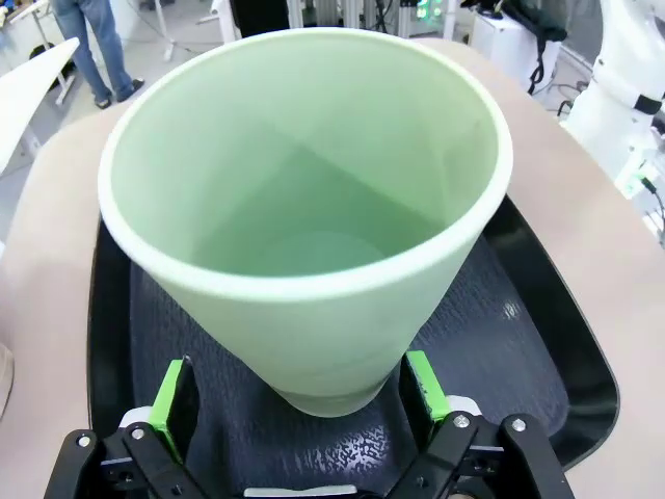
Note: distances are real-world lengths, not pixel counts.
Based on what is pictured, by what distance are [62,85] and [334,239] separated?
326.8 centimetres

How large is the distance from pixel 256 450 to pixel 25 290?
0.788ft

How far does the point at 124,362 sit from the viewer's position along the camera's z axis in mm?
206

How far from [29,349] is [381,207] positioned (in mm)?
275

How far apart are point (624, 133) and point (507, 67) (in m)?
1.608

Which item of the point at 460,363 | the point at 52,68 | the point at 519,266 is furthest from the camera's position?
the point at 52,68

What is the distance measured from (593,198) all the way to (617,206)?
28mm

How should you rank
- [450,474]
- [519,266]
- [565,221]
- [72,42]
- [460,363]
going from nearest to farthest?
[450,474]
[460,363]
[519,266]
[565,221]
[72,42]

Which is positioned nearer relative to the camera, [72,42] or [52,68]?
[52,68]

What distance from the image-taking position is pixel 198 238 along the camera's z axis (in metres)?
0.120

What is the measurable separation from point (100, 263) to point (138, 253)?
203 mm

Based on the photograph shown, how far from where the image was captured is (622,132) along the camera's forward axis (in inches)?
15.15

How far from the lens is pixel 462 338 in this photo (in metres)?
0.213

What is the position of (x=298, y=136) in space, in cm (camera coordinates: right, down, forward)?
(-0.9, -4.0, 12.0)

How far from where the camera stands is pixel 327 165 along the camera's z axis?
0.418ft

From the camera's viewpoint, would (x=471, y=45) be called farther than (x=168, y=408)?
Yes

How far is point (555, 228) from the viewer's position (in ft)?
0.853

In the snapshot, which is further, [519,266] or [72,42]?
[72,42]

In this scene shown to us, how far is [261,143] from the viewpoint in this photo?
119mm

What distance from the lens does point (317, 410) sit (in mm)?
168

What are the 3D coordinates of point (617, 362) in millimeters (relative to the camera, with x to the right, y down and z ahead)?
(199, 71, 194)

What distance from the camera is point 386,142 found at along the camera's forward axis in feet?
0.369

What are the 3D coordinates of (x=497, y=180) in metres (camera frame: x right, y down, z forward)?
(0.033, -0.015, 0.067)
